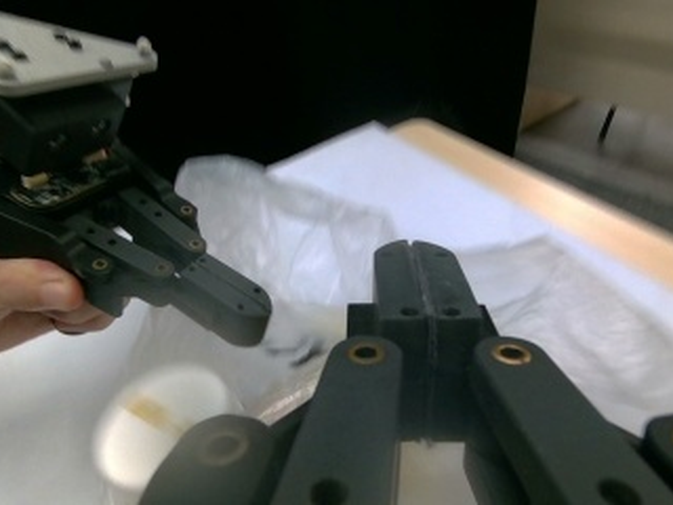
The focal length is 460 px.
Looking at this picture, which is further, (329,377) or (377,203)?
(377,203)

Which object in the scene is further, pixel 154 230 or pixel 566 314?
pixel 566 314

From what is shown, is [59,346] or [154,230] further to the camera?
[59,346]

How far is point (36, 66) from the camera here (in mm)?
162

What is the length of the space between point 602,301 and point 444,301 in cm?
27.2

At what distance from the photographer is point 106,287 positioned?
0.189 metres

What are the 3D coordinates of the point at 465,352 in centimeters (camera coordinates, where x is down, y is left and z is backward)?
(1.7, -2.3, -7.8)

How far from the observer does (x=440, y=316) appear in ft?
0.259

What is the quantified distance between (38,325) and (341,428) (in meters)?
0.256

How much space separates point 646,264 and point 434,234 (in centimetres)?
16.5

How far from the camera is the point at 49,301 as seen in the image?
0.185 metres

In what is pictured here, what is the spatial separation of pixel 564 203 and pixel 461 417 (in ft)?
1.287

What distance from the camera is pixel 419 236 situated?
39.6 centimetres

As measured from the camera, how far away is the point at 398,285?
3.64 inches

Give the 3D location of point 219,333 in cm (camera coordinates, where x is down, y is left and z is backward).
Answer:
(3.3, 4.8, -19.3)

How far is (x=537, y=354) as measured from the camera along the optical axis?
0.219 feet

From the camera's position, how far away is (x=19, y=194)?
18.6 cm
